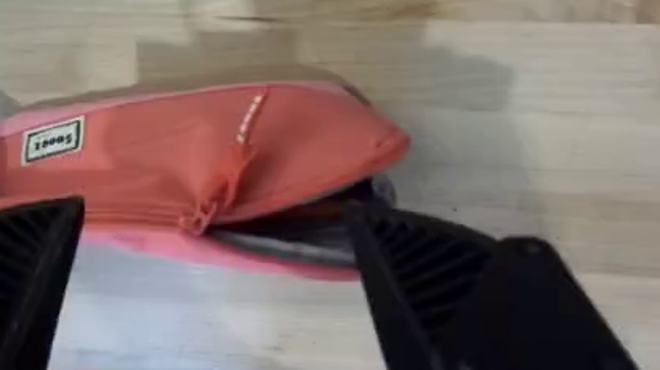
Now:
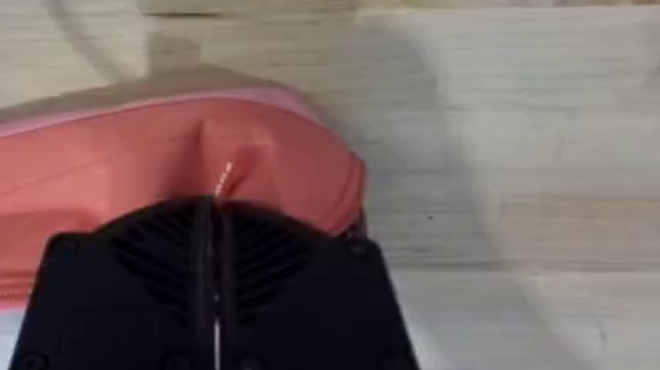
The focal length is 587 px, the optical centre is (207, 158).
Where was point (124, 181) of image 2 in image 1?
[188, 137]
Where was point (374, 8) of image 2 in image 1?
[404, 18]
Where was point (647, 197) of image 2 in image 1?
out of view
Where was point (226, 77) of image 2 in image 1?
[279, 72]
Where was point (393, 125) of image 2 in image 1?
[420, 121]
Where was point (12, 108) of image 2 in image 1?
[105, 89]
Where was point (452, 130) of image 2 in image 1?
[473, 128]
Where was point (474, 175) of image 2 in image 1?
[494, 171]
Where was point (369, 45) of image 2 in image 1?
[400, 50]
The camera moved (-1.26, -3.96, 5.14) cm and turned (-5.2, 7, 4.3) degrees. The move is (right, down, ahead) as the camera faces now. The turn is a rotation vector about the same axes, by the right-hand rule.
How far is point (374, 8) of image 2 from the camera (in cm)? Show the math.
Match in image 1: (404, 18)
Lens distortion: small
Corrected for the turn = (404, 18) rotated by (5.2, -7, -4.3) degrees = (318, -46)
Shift in x = 318 − 374 = -56 px
Pixels from centre = 318 − 207 = 111 px
Depth = (focal length × move right − pixels from centre × move ahead) ÷ shift = (587 × (-1.26) − 111 × 5.14) ÷ (-56) = (-739.62 − 570.54) ÷ (-56) = -1310.16 ÷ (-56) = 23.4 cm
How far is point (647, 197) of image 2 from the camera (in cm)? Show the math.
Match in image 1: out of view, so can't triangulate
Depth by eye ≈ 27.6 cm
